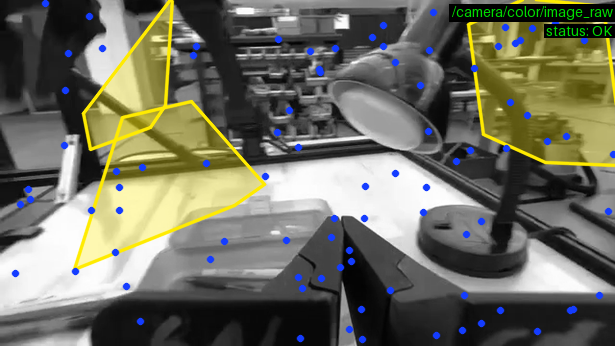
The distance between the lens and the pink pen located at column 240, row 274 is 0.35 metres.
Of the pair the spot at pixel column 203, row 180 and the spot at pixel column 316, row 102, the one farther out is the spot at pixel column 316, row 102.
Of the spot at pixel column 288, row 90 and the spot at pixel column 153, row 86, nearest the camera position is the spot at pixel column 288, row 90.
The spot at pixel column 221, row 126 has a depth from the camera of 2.60 metres.
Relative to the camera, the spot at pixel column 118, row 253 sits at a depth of 0.43 metres.
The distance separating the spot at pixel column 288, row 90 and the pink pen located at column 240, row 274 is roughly 2.17 metres.
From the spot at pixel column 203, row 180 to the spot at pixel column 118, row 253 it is 0.26 metres.
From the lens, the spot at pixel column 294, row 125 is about 2.52 metres away.
